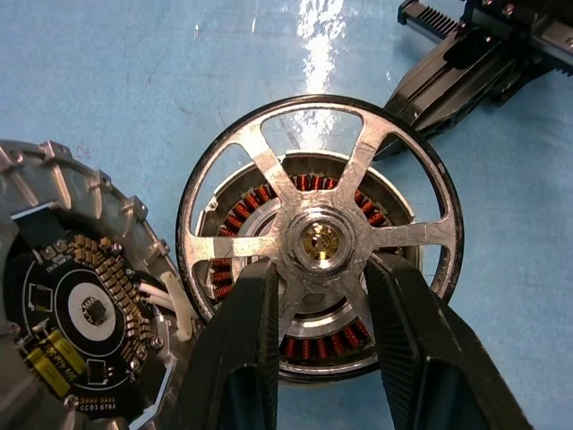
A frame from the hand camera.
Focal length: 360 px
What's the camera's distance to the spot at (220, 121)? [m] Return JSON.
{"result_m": 0.198}

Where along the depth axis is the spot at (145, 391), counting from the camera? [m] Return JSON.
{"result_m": 0.097}

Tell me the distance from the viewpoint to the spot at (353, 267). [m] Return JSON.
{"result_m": 0.097}

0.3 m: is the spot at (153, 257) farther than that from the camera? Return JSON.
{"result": false}

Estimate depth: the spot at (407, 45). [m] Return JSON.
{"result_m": 0.210}

